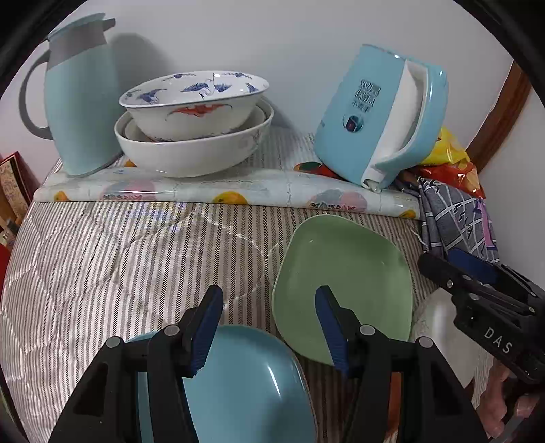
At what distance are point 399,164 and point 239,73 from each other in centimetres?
24.8

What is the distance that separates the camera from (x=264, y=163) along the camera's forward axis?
0.906 feet

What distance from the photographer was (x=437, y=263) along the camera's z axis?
4.66 inches

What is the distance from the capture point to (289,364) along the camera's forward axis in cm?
12.8

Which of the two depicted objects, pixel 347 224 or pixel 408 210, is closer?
pixel 347 224

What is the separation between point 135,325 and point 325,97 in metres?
0.418

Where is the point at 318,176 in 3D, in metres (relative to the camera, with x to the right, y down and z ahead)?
(0.066, -0.082, 0.266)

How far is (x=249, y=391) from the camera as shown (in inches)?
5.06

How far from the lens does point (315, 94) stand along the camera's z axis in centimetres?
29.4

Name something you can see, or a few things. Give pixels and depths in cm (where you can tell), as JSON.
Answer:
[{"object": "blue square plate", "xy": [245, 385], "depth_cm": 13.0}, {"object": "blue electric kettle", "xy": [382, 116], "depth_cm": 18.9}, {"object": "white bowl", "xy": [439, 327]}, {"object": "green square plate", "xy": [344, 286], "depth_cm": 20.2}, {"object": "pale blue thermos jug", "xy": [82, 95]}]

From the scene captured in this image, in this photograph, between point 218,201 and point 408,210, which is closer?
point 218,201

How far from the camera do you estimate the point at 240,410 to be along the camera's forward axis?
0.120 meters

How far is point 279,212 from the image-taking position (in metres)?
0.235

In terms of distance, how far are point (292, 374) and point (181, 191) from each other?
201 mm

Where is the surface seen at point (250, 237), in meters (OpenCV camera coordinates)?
(-0.019, 0.001, 0.212)

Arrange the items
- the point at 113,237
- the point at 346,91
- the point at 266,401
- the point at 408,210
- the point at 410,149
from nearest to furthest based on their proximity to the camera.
the point at 266,401, the point at 410,149, the point at 113,237, the point at 346,91, the point at 408,210

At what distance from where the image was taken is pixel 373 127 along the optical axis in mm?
204

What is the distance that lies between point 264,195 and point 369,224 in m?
0.142
